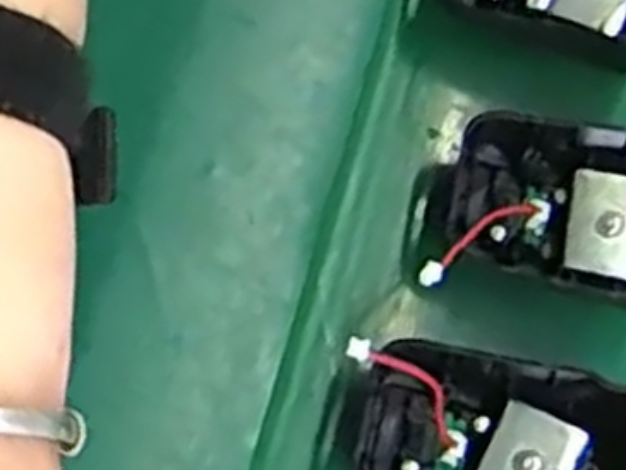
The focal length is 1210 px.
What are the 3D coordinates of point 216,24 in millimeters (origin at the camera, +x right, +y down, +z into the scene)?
(-26, -56, 320)

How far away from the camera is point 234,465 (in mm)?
298

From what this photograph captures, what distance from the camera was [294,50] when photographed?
32.5 cm

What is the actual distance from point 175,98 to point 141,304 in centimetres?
5.5

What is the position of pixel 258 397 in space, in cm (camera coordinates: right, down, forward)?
(-1.4, 4.0, 30.4)

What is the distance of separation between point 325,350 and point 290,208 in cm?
3.8

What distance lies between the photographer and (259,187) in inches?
12.50

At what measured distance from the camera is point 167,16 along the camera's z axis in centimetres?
31.8

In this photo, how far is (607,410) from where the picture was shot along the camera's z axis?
0.996ft

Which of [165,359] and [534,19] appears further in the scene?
[534,19]

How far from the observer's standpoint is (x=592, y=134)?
327 mm

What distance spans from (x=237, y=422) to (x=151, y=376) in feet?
0.079

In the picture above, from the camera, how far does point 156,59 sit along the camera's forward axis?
1.040 feet

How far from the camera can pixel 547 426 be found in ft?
1.018

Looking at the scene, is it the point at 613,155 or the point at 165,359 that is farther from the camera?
the point at 613,155

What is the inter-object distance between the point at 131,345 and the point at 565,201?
0.403ft

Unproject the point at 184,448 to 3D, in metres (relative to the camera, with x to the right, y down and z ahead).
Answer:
(-0.031, 0.052, 0.294)

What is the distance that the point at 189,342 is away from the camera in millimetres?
301

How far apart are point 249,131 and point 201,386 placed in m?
0.068
